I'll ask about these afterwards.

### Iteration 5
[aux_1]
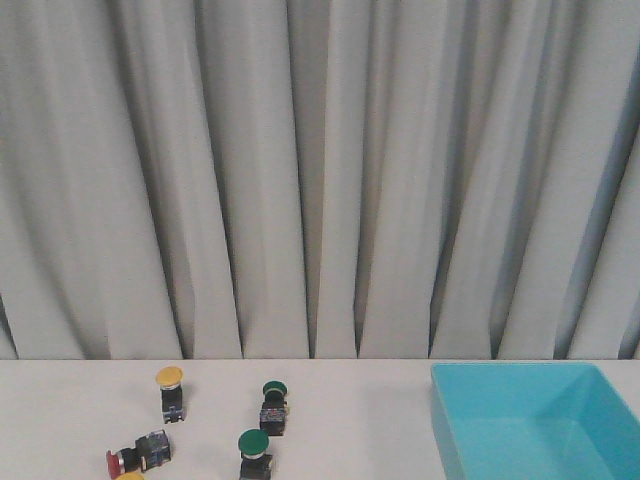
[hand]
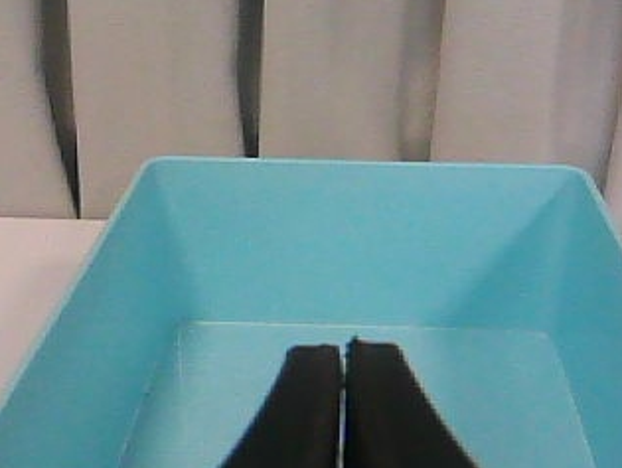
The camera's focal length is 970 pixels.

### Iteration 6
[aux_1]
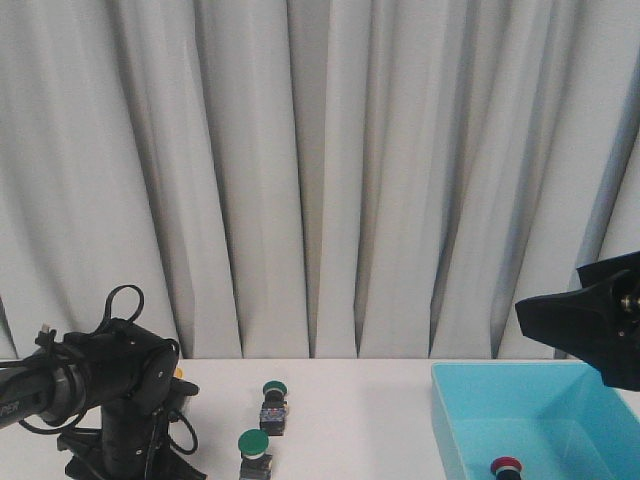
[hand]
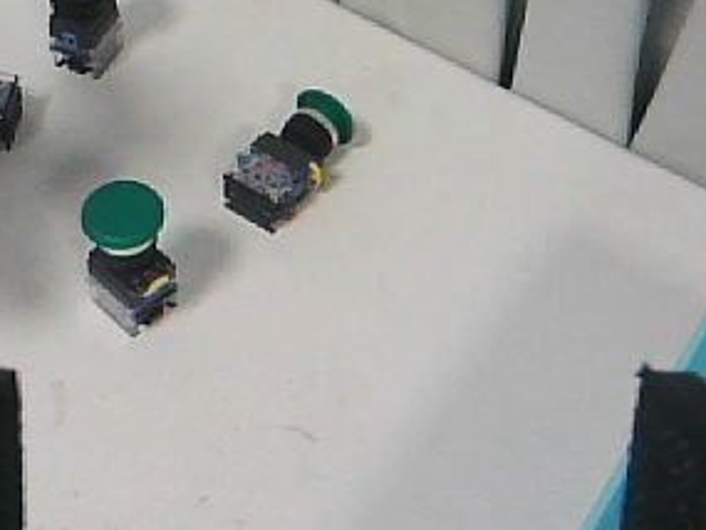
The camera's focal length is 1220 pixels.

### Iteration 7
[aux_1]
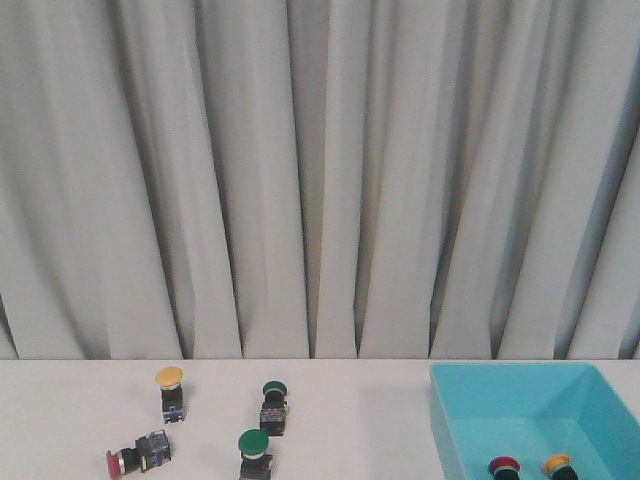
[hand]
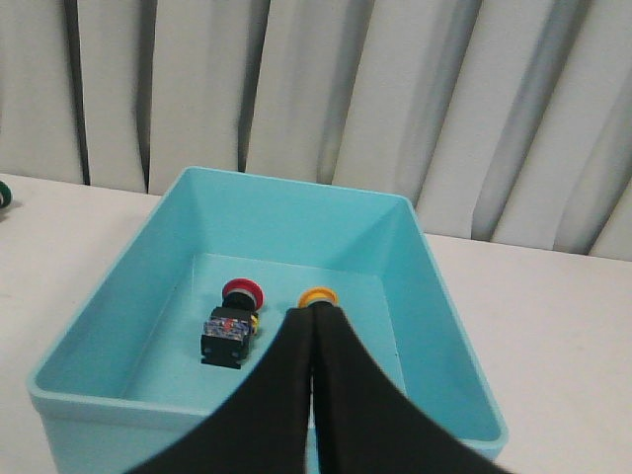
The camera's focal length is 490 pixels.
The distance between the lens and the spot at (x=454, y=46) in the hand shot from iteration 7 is 57.9 cm.
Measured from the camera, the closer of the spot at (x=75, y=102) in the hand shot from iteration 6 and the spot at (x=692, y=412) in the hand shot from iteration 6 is the spot at (x=692, y=412) in the hand shot from iteration 6.
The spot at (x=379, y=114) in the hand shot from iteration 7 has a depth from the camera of 59.5 cm.
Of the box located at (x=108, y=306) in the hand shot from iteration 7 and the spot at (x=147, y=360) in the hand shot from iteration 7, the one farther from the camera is the spot at (x=147, y=360) in the hand shot from iteration 7.
